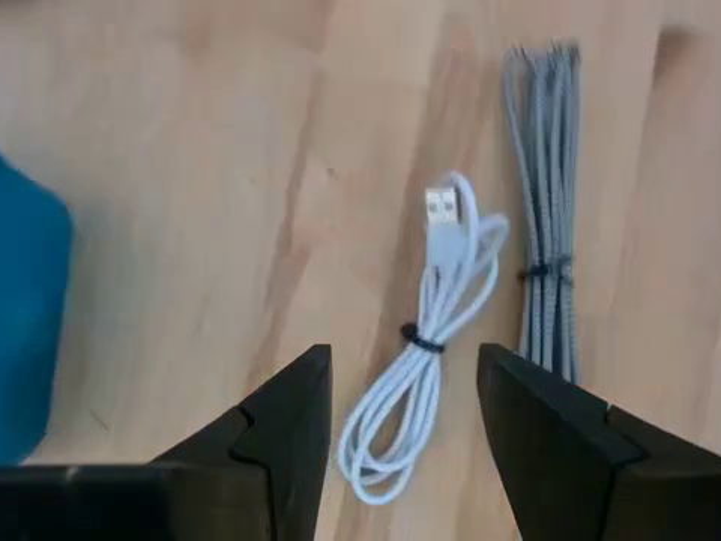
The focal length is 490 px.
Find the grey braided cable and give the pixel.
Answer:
[546,226]

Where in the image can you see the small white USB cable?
(422, 353)

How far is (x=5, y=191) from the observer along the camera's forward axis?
0.157 meters

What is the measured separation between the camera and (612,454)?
0.060m

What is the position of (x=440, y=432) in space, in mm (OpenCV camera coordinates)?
(32, 65, 195)

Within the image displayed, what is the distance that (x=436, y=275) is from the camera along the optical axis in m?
0.185

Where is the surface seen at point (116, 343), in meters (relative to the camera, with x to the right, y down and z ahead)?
(-0.099, 0.030, 0.195)

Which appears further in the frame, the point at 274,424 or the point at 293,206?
the point at 293,206

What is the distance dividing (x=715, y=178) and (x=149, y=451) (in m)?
0.261

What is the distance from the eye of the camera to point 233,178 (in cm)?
20.2

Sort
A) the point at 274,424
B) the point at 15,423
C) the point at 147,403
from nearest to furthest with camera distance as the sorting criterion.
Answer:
the point at 274,424, the point at 15,423, the point at 147,403

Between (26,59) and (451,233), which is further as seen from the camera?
(26,59)

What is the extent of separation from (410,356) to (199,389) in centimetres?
8.6

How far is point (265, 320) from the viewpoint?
0.197 metres

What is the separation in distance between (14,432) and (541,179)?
0.709 ft

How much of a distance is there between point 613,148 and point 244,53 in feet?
0.531

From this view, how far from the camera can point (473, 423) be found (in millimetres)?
195

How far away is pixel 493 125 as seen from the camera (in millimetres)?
206

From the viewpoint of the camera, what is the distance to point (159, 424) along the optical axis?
193mm
